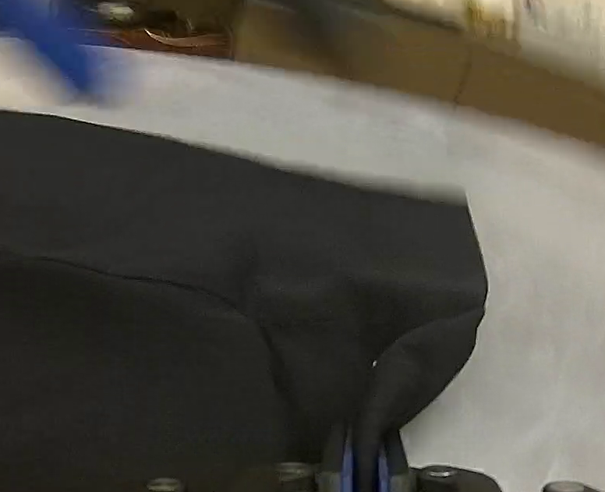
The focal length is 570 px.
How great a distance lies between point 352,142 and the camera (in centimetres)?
42.5

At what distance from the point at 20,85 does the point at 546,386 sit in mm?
420

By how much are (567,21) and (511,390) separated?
1.708m

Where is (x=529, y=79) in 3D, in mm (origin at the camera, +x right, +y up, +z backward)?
(589, 453, -1425)

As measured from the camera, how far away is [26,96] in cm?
39.6

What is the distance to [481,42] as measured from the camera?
54.50 inches

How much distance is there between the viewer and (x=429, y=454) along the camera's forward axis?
7.70 inches

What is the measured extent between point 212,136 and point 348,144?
0.325ft

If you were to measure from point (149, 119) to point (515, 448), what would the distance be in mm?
317

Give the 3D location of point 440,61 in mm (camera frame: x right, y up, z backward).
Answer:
(341, 476, -1416)

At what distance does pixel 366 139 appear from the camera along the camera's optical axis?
1.424ft

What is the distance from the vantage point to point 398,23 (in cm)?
137.0

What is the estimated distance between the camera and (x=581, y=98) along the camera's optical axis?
1.442 meters

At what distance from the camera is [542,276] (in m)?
0.317

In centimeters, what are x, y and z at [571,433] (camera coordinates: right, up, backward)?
(11.2, -7.7, -21.6)

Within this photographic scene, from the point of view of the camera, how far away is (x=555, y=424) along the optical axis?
220 mm

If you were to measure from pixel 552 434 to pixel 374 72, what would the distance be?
133.2 cm

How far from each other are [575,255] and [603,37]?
1614mm
